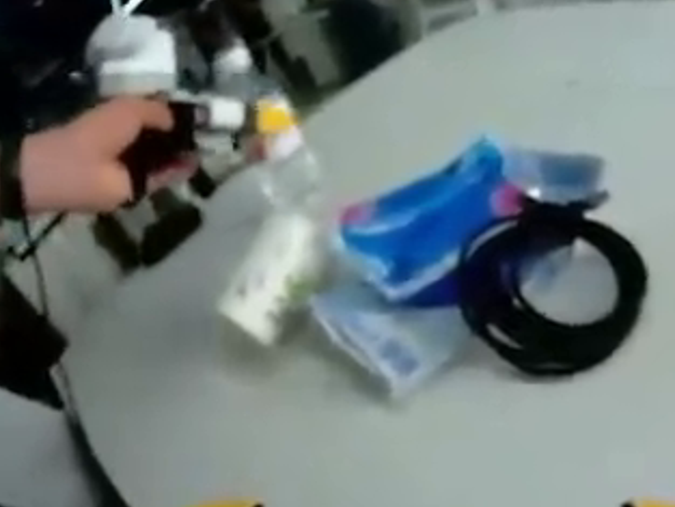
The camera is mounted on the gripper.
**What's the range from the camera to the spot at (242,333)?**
around 34.4 cm

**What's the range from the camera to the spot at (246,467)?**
around 23.9 cm

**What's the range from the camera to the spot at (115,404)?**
around 35.3 cm

